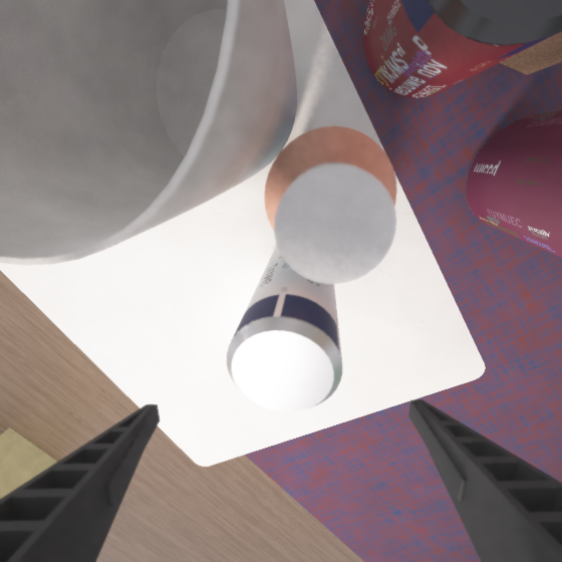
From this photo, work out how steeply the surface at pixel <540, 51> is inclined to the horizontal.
About 90°.
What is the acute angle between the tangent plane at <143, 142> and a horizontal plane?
About 87°.
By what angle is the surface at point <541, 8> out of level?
About 0°.
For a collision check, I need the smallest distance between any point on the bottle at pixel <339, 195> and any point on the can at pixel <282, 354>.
About 0.020 meters.
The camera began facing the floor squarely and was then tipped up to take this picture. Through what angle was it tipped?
About 25°.
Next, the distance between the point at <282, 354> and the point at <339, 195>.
About 0.076 meters.
